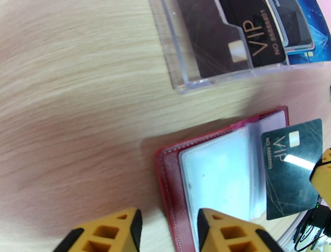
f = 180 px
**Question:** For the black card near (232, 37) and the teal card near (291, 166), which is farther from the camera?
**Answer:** the teal card

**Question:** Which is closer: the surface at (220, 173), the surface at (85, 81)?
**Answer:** the surface at (85, 81)

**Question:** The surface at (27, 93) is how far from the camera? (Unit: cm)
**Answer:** roughly 6.8 centimeters

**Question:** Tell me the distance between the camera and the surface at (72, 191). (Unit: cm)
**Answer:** roughly 8.3 centimeters

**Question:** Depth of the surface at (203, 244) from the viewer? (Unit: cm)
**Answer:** roughly 7.3 centimeters

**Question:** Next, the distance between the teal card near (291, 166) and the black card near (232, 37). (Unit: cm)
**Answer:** roughly 10.3 centimeters

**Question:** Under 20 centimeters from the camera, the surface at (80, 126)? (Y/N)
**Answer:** Y

